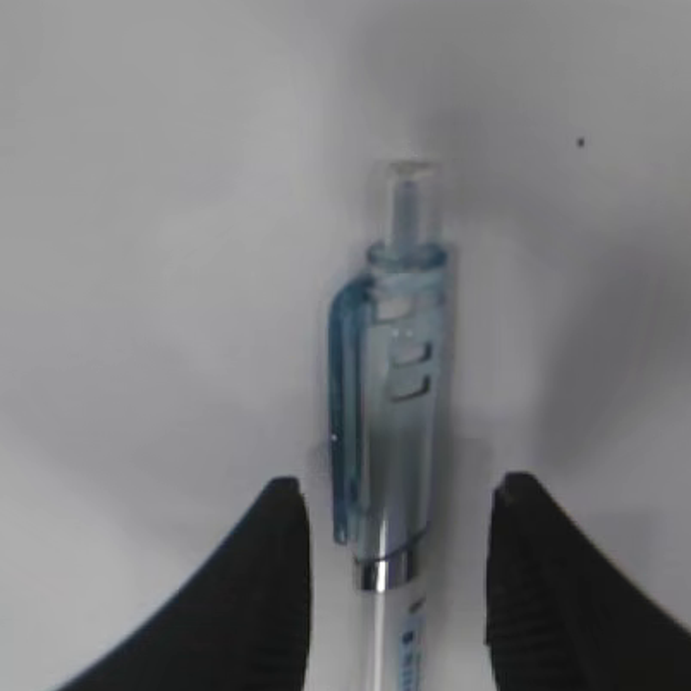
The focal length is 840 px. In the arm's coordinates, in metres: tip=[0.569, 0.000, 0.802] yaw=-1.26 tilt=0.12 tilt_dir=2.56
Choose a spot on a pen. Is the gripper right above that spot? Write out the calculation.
Pen: at (396, 511)
Spot straight below the gripper: (394, 495)
Offset right in the image ≈ 0.000 m
Offset up in the image ≈ -0.003 m
Image right, in the arm's axes = (cos(yaw), sin(yaw)) = (cos(-1.26), sin(-1.26)) = (0.306, -0.952)
Image up, in the arm's axes = (-sin(yaw), cos(yaw)) = (0.952, 0.306)
Move = offset right × image right + offset up × image up = 0.000 × (0.306, -0.952) + (-0.003) × (0.952, 0.306) = (-0.003, -0.001) m
Target = tip + move = (0.569, 0.000) + (-0.003, -0.001) = (0.566, -0.001) m
Distance to move = √((-0.003)² + (-0.001)²) = 0.003 m
Lined up (within 0.02 m)? 0.003 < 0.02, so yes
